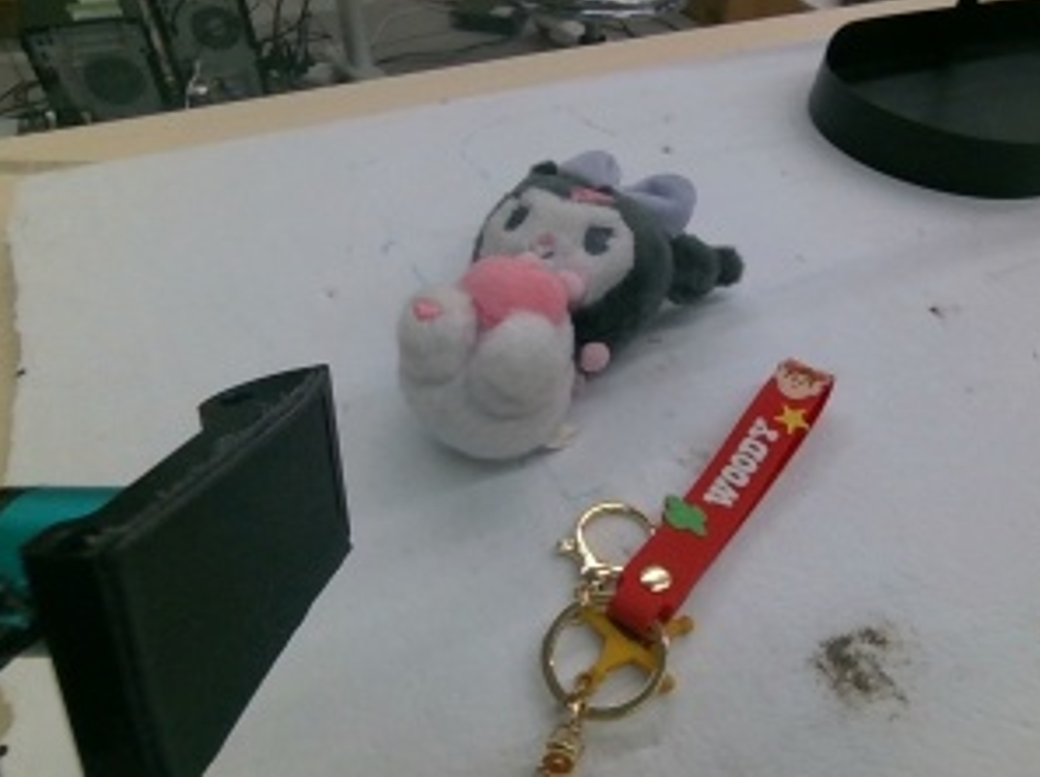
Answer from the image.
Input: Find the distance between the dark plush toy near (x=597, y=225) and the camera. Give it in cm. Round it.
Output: 23 cm
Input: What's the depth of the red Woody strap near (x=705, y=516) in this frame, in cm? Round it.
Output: 21 cm
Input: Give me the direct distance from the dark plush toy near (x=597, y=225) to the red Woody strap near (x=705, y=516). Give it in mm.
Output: 92 mm
